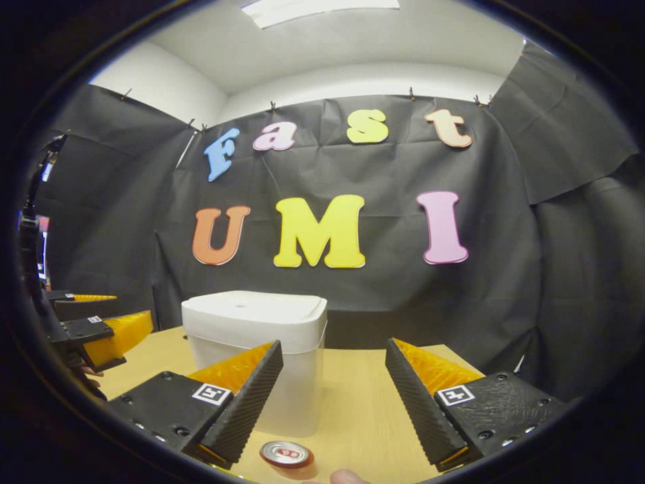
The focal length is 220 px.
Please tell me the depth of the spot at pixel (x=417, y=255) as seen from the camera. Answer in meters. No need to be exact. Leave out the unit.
0.67
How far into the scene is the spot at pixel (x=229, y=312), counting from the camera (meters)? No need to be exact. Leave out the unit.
0.23
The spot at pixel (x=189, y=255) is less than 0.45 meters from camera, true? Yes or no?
no
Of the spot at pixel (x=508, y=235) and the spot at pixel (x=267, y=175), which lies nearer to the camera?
spot at pixel (x=508, y=235)
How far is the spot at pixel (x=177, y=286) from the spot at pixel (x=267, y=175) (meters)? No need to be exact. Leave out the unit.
0.76
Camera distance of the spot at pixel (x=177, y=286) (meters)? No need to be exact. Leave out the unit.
0.88
